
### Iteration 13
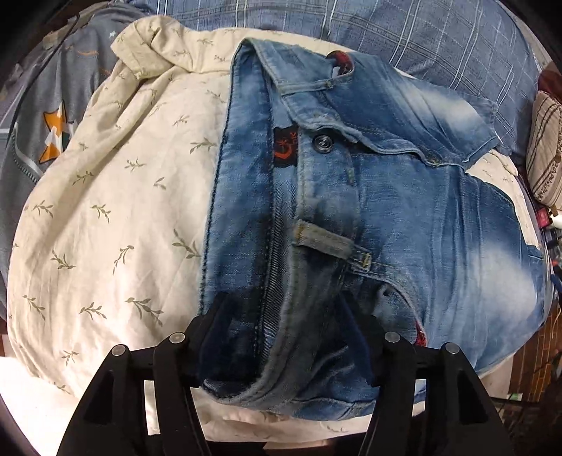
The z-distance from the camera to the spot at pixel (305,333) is 0.122 meters.
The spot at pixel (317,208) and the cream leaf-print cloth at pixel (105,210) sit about 0.197 meters from each other.

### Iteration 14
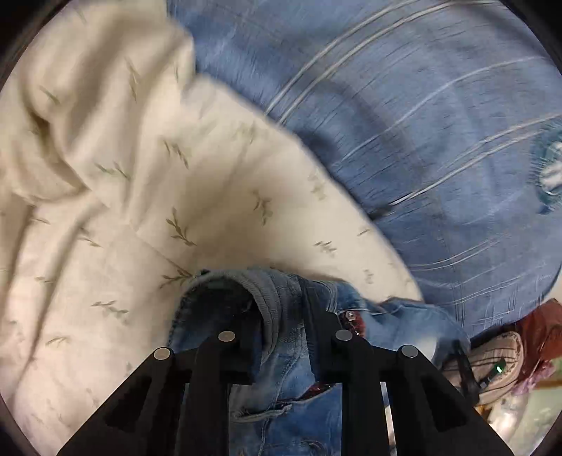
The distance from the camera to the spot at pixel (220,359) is 0.064 meters.

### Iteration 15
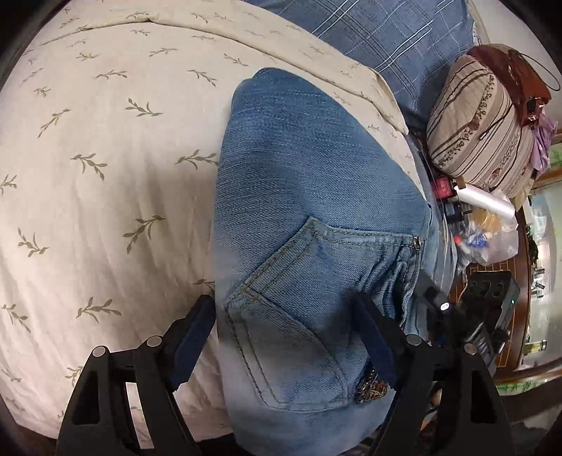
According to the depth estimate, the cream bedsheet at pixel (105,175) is 0.074 meters from the camera.
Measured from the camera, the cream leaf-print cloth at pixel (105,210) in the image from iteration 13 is 0.159 meters away.
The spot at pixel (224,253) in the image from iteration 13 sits 0.136 meters from the camera.
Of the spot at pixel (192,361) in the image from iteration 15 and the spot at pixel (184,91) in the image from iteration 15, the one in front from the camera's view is the spot at pixel (192,361) in the image from iteration 15.
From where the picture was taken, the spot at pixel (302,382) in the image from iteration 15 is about 0.094 meters away.
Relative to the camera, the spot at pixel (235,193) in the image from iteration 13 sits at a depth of 0.152 meters.
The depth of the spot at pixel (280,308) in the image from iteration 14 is 0.104 meters.
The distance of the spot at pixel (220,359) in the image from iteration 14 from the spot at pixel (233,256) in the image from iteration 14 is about 0.082 meters.
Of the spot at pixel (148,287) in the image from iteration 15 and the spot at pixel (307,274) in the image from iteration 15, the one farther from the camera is the spot at pixel (307,274) in the image from iteration 15.
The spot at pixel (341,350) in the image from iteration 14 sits 0.070 meters from the camera.
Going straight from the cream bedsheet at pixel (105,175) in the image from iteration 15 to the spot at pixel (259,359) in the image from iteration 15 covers 0.114 meters.
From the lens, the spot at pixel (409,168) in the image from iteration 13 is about 0.190 meters away.
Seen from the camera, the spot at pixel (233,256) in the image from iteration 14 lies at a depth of 0.140 meters.
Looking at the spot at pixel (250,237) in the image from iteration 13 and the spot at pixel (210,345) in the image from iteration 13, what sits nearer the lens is the spot at pixel (210,345) in the image from iteration 13.
